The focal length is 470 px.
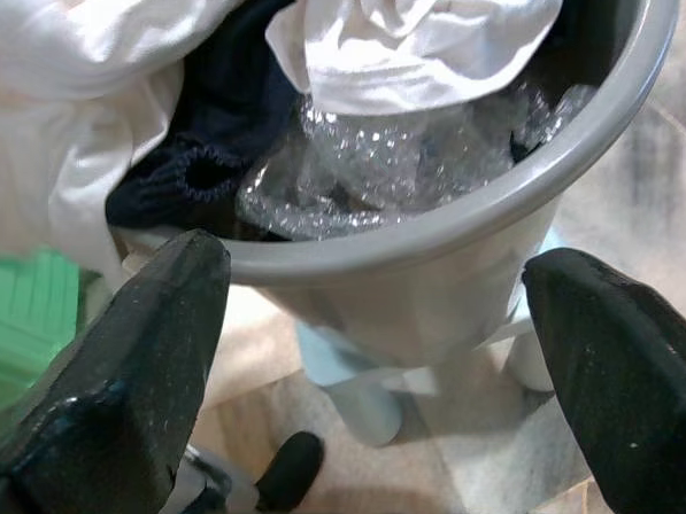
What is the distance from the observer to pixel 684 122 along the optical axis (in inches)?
31.96

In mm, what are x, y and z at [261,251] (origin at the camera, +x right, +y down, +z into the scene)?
(-32, -2, 179)

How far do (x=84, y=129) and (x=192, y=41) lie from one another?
0.056 m

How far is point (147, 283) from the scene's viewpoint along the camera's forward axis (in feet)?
0.246

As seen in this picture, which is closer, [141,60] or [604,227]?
[141,60]

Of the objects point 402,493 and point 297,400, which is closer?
point 402,493

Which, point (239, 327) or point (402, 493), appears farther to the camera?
point (239, 327)

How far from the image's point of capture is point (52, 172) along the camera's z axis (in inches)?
7.44

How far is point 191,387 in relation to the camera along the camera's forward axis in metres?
0.080

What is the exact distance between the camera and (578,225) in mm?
774

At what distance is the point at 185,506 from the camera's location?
1.278 feet

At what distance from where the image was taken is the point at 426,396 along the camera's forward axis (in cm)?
71.2

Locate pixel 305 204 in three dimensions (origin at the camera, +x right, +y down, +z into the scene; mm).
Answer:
(-17, -24, 212)

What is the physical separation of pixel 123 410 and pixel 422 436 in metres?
0.694

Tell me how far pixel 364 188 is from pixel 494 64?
0.080 m

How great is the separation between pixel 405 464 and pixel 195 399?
670 mm

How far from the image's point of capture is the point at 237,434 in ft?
2.564
